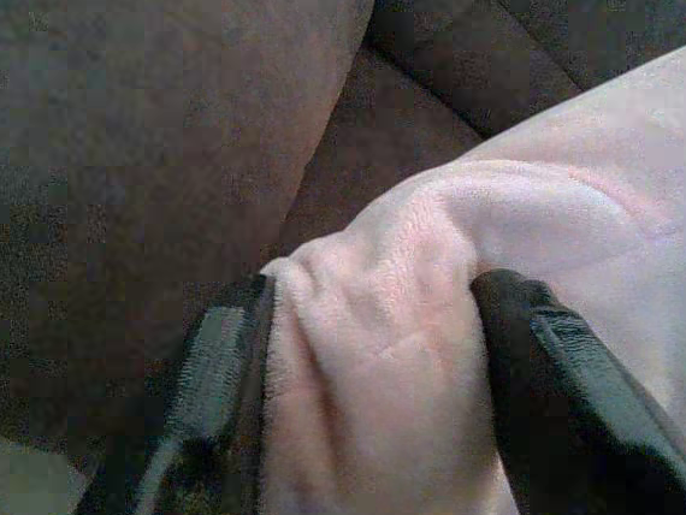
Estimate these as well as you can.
Does pixel <459, 94> appear deeper in the image than pixel <644, 171>? True or false?
true

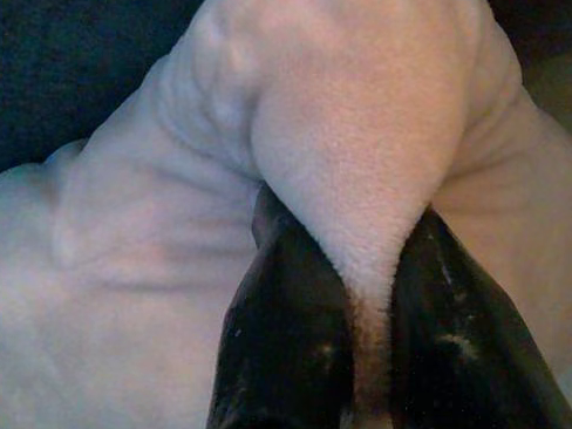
Does pixel <328, 140> appear deeper in the image than pixel <32, 218>? True or false?
false

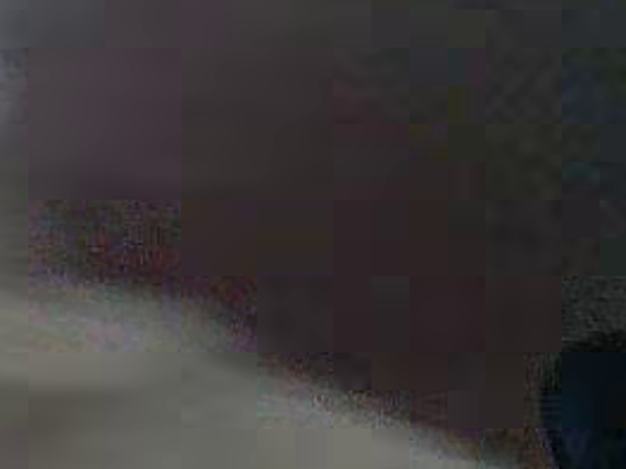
Does pixel <562, 367> appear deeper in the image than pixel <148, 465>? True or false?
false

